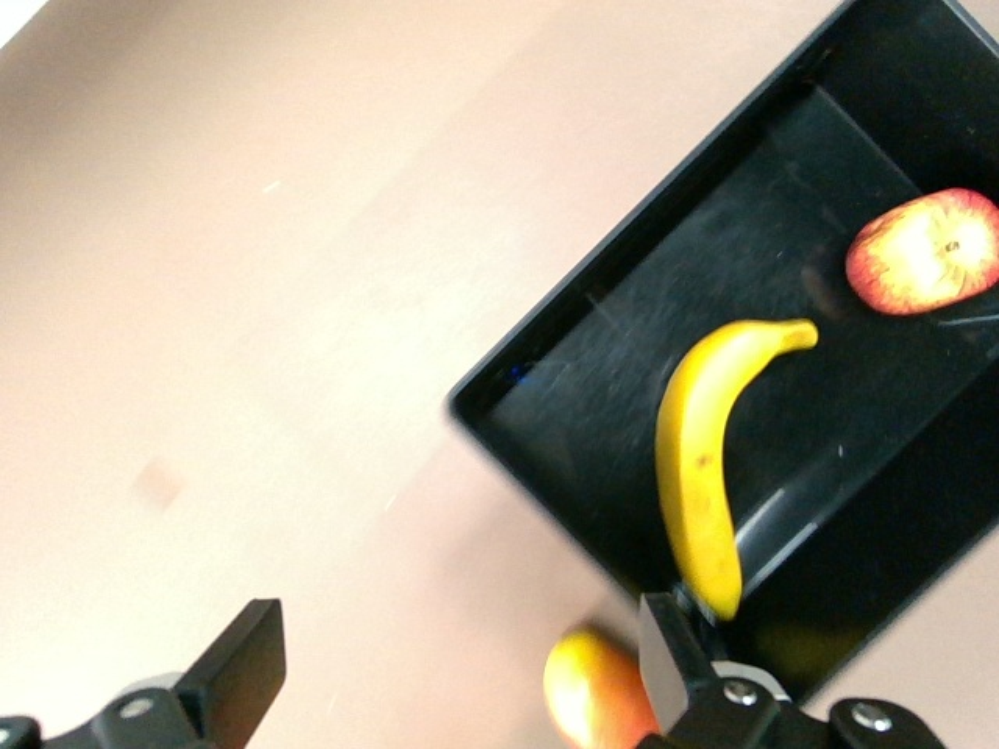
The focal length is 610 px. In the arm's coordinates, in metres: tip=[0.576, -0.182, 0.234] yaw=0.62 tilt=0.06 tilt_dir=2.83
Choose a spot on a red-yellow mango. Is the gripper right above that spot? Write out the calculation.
Red-yellow mango: pixel (600, 693)
Going straight down, the gripper lands at: (503, 461)
Error right in the picture ≈ 0.058 m
Error up in the picture ≈ -0.132 m
Picture right, in the arm's axes = (cos(yaw), sin(yaw)) = (cos(0.62), sin(0.62)) = (0.814, 0.581)
Picture up, in the arm's axes = (-sin(yaw), cos(yaw)) = (-0.581, 0.814)
Move = error right × picture right + error up × picture up = 0.058 × (0.814, 0.581) + (-0.132) × (-0.581, 0.814) = (0.124, -0.074) m
New position = tip + move = (0.576, -0.182) + (0.124, -0.074) = (0.700, -0.256) m
Distance to move = √(0.124² + (-0.074)²) = 0.144 m
Lined up (within 0.02 m)? 0.144 ≥ 0.02, so no
